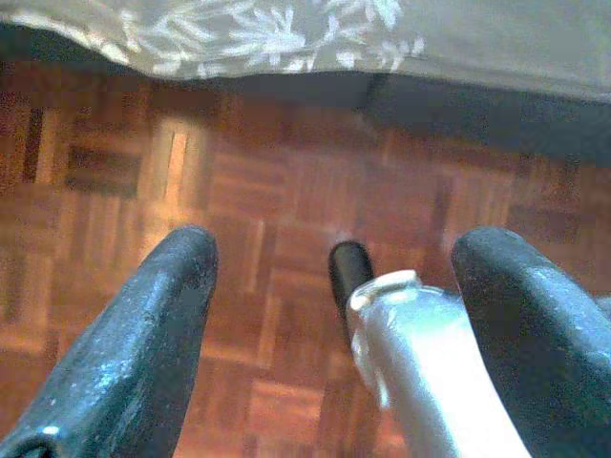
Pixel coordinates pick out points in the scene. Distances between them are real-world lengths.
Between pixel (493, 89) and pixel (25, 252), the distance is 0.763 m.
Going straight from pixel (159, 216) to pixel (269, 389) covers 0.360 m.
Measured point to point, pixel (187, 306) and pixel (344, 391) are 0.668 m apart.
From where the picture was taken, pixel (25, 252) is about 0.678 m away.
